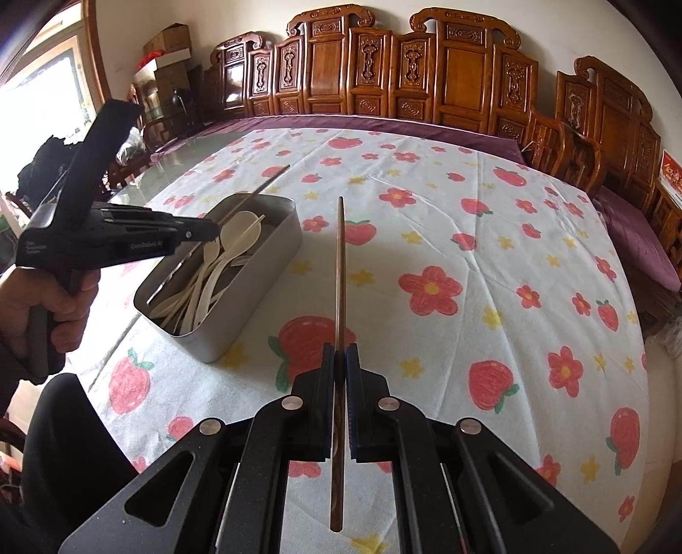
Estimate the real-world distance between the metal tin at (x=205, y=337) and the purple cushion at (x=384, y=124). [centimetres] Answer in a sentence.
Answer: It's about 111.7 centimetres.
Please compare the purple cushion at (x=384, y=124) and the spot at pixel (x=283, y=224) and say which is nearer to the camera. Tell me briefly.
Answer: The spot at pixel (x=283, y=224), by the look of it.
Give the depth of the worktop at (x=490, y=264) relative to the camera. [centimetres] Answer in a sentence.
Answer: I'd say 28.3 centimetres.
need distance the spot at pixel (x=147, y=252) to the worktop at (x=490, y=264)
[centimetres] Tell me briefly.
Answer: roughly 34.1 centimetres
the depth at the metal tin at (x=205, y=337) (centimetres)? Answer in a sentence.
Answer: It's 20.4 centimetres away.
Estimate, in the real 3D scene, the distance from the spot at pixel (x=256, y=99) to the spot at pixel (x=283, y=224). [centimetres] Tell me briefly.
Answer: roughly 157.6 centimetres
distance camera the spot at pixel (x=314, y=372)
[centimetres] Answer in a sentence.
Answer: It's 10.0 centimetres away.
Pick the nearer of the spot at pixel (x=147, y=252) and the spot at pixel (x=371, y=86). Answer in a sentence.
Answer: That's the spot at pixel (x=147, y=252).
